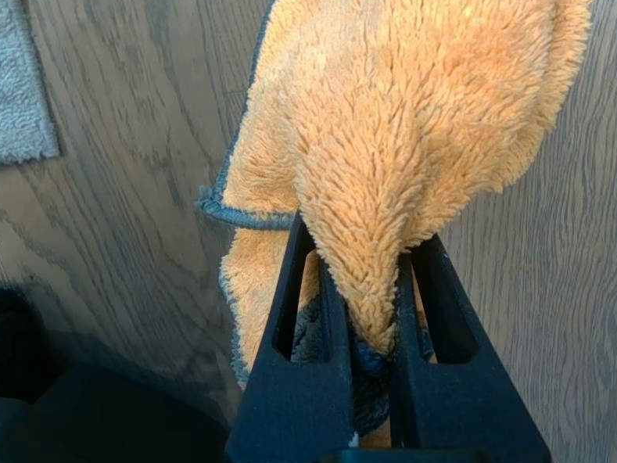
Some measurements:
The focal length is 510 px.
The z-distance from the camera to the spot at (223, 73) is 41.0 cm.
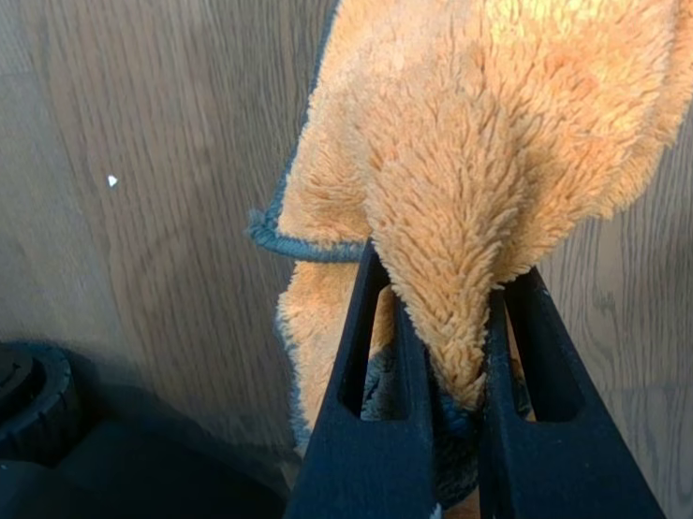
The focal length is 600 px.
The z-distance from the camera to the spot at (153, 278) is 49.3 cm.
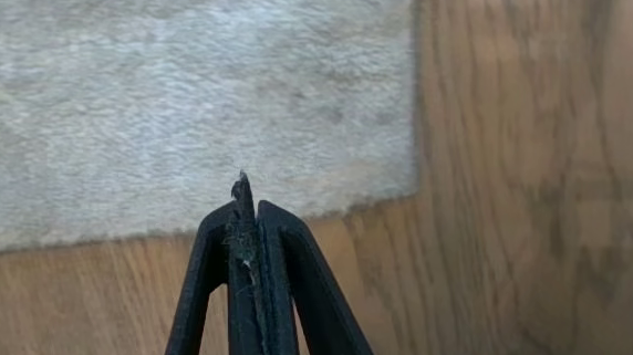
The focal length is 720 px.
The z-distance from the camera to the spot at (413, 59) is 45.4 cm.
